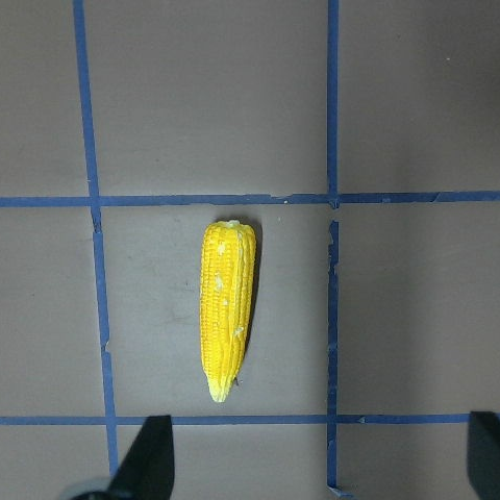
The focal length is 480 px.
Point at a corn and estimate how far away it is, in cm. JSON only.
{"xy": [228, 245], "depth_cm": 45.6}
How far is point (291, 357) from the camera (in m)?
0.513
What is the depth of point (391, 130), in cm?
47.0
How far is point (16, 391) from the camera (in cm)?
52.1
